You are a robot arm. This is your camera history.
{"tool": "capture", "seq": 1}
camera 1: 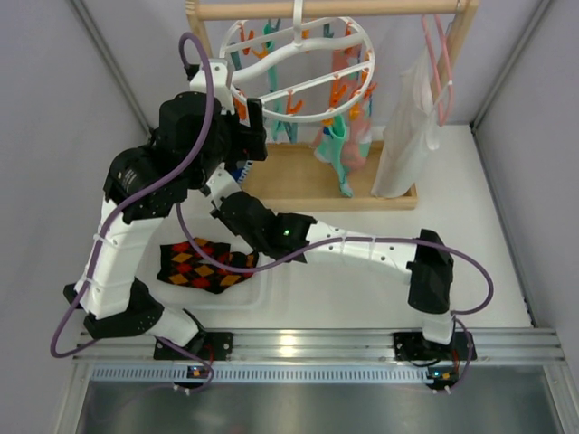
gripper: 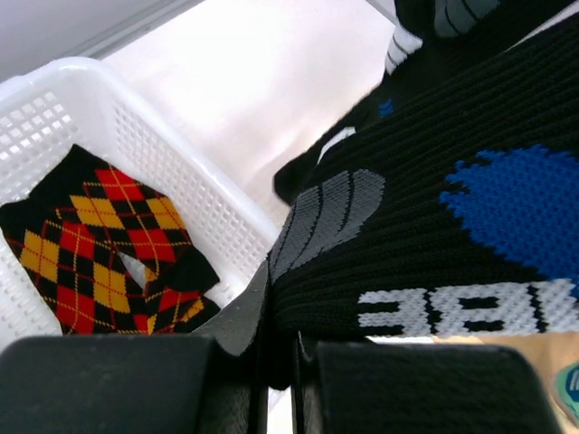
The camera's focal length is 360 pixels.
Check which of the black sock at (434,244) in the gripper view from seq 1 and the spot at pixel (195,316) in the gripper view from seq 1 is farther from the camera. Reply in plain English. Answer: The spot at pixel (195,316) in the gripper view from seq 1, by depth.
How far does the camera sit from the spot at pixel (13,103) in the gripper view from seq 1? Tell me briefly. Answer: About 29.4 cm from the camera.
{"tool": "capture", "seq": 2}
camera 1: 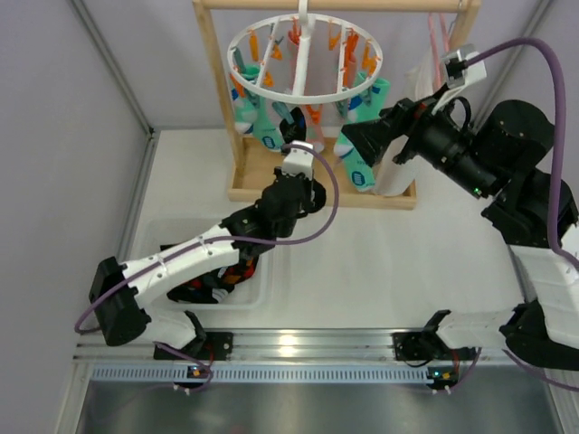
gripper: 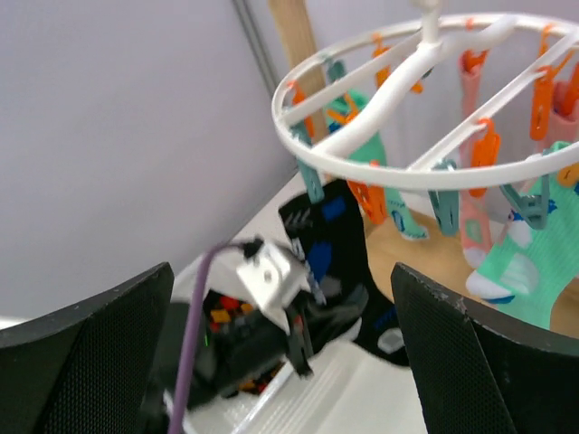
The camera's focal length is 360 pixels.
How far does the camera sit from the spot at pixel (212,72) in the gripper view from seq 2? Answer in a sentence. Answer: I'd estimate 83.6 cm.
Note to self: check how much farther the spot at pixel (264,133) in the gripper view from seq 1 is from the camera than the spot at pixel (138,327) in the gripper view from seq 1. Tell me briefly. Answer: Around 10.8 cm deeper.
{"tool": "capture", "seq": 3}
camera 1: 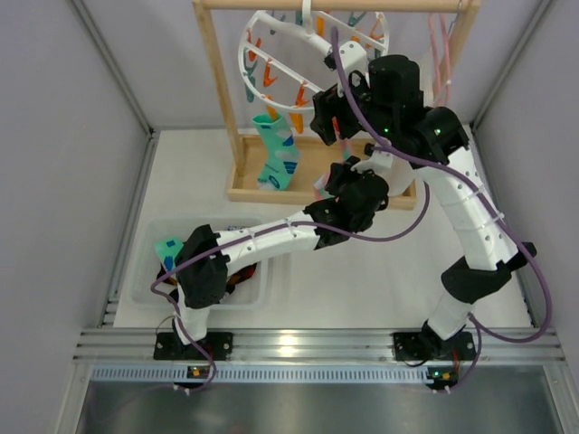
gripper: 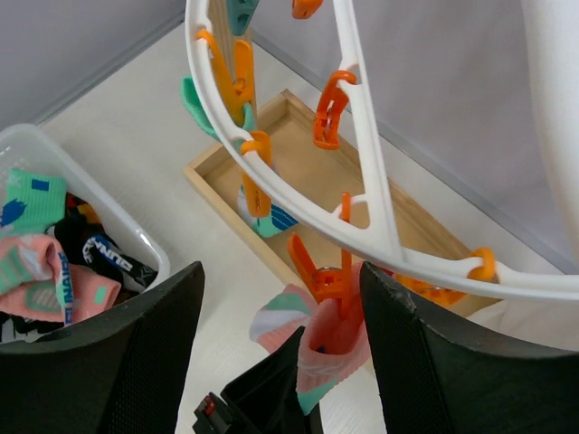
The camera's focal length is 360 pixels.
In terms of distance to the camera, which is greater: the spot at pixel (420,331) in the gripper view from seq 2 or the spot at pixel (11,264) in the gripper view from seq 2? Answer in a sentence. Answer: The farther one is the spot at pixel (11,264) in the gripper view from seq 2.
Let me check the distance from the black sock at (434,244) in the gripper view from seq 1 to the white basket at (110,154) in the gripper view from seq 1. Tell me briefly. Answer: Looks like 38.8 cm.
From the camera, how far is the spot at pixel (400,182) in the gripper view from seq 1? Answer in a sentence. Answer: It's roughly 9.5 cm from the lens.
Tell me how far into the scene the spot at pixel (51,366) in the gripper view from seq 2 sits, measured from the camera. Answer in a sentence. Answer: I'd say 7.2 cm.
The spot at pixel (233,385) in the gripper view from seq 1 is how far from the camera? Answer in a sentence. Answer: It's 4.3 cm away.
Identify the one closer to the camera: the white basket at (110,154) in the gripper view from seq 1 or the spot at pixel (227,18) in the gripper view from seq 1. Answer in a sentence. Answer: The white basket at (110,154) in the gripper view from seq 1 is in front.
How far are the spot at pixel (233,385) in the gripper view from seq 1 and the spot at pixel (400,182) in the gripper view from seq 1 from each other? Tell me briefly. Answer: approx 7.0 cm
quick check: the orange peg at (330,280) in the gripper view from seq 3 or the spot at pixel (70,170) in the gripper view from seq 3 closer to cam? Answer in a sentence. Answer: The orange peg at (330,280) in the gripper view from seq 3 is nearer.
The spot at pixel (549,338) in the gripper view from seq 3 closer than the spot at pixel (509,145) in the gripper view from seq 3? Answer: Yes.
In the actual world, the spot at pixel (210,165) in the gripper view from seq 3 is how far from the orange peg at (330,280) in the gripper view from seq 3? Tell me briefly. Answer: Around 47.6 cm.
